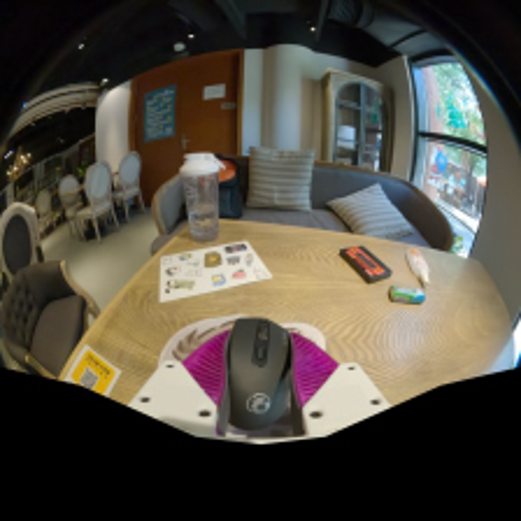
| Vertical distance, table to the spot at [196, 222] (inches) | 2 |
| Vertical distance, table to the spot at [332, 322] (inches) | 0 |
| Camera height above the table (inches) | 10 |
